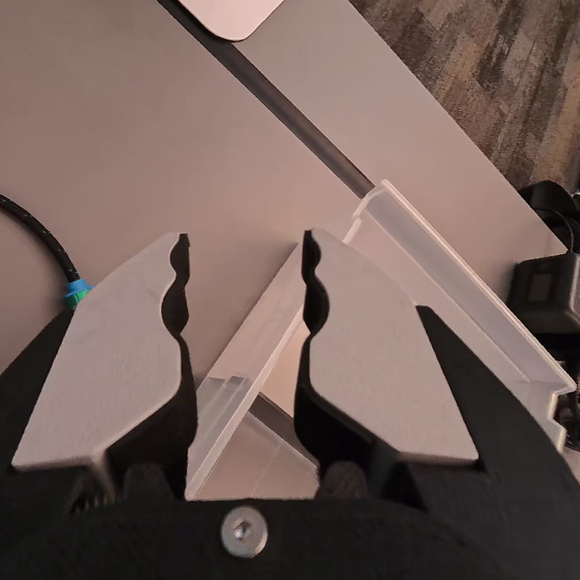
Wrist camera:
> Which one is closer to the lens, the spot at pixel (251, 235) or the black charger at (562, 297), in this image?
That's the spot at pixel (251, 235).
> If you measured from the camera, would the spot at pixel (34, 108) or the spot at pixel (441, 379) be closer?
The spot at pixel (441, 379) is nearer.
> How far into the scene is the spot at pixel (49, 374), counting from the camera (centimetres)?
About 7.4 cm from the camera.
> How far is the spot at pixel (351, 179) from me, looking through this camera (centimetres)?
About 36.5 cm.
